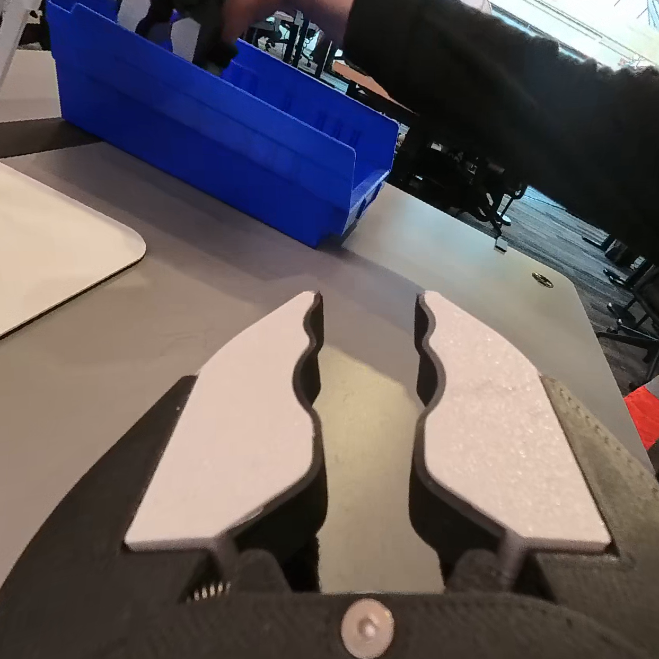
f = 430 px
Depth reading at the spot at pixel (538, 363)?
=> 40.1 centimetres
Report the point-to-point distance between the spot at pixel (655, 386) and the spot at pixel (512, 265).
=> 112.1 centimetres
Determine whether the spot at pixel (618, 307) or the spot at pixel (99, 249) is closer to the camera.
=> the spot at pixel (99, 249)
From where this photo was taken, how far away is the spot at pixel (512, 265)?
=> 59.8 centimetres
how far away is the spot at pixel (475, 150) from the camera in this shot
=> 42.5 centimetres
